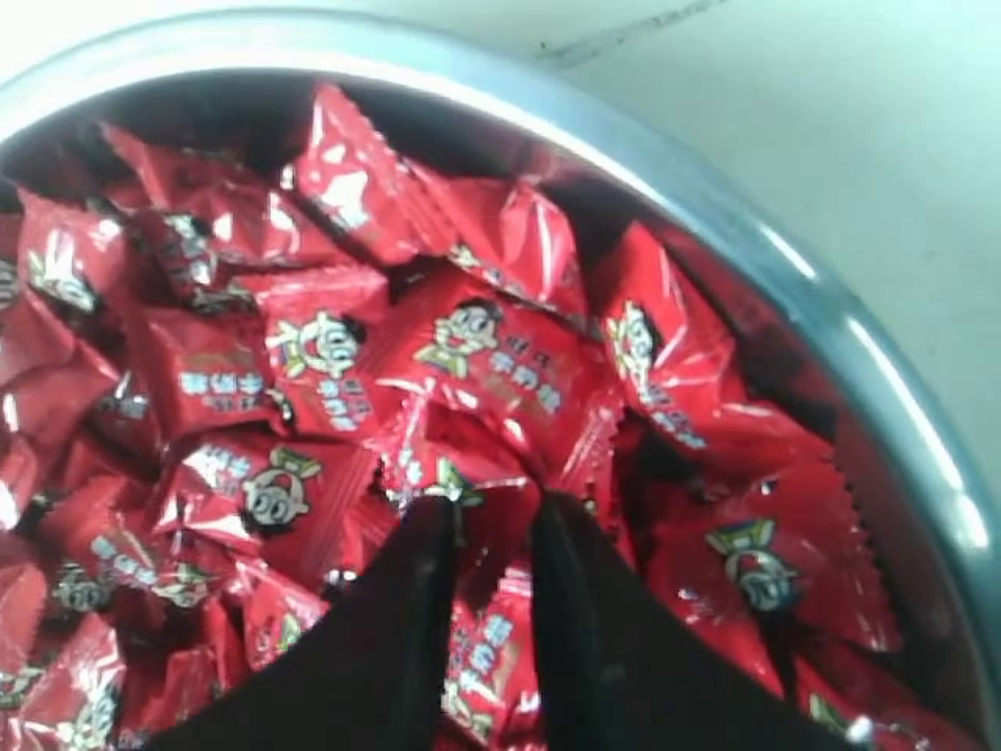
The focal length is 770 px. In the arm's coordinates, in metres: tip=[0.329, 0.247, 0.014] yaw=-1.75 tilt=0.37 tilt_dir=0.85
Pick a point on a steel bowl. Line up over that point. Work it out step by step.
Steel bowl: at (471, 108)
Where the gripper would land: (495, 547)
Offset right in the picture ≈ -0.004 m
Offset up in the picture ≈ 0.065 m
Picture right, in the arm's axes = (cos(yaw), sin(yaw)) = (cos(-1.75), sin(-1.75)) = (-0.178, -0.984)
Picture up, in the arm's axes = (-sin(yaw), cos(yaw)) = (0.984, -0.178)
Move = offset right × picture right + offset up × picture up = -0.004 × (-0.178, -0.984) + 0.065 × (0.984, -0.178) = (0.065, -0.008) m
Goal = tip + move = (0.329, 0.247) + (0.065, -0.008) = (0.394, 0.239) m
Length of the move = √(0.065² + (-0.008)²) = 0.065 m
Already lined up (within 0.02 m)? 0.065 ≥ 0.02, so no
